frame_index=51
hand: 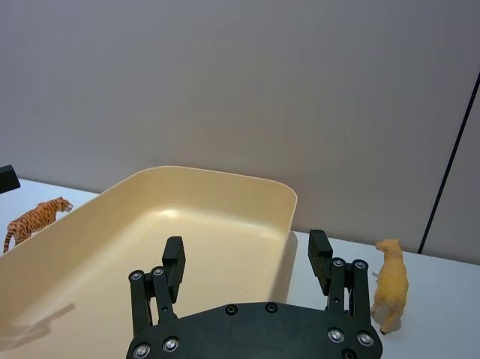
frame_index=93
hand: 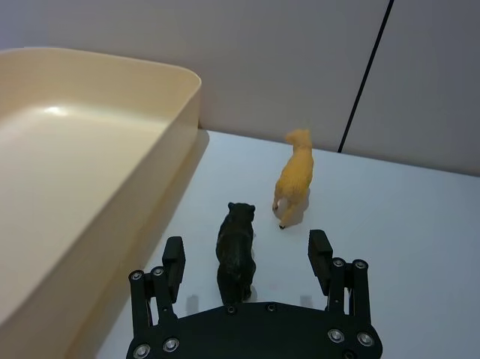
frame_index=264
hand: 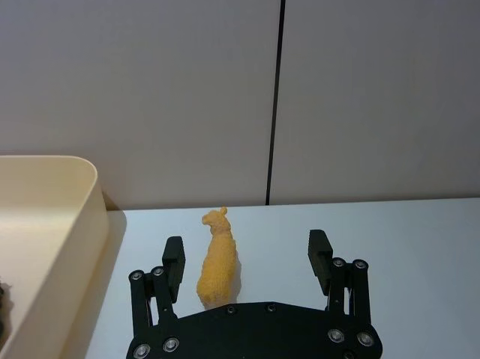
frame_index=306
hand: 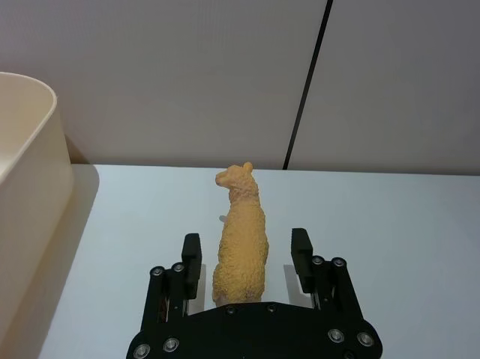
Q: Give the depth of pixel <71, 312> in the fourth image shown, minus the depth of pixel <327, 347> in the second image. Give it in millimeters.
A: 80 mm
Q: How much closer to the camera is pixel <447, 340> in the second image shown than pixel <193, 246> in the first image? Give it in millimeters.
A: 191 mm
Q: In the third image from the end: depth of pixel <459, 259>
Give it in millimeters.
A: 292 mm
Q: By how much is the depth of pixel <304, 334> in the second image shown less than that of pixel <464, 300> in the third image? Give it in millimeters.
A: 195 mm
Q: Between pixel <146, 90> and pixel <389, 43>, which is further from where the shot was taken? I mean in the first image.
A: Pixel <146, 90>
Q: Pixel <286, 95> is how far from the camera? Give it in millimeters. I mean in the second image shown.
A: 376 mm
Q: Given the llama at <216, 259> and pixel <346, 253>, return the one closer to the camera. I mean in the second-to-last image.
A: The llama at <216, 259>
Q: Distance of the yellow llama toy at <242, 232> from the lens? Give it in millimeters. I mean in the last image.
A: 170 mm
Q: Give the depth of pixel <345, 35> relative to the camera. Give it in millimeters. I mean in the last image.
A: 233 mm
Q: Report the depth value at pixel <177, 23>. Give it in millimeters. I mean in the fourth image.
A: 215 mm
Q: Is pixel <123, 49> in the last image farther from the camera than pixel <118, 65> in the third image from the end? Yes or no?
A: No
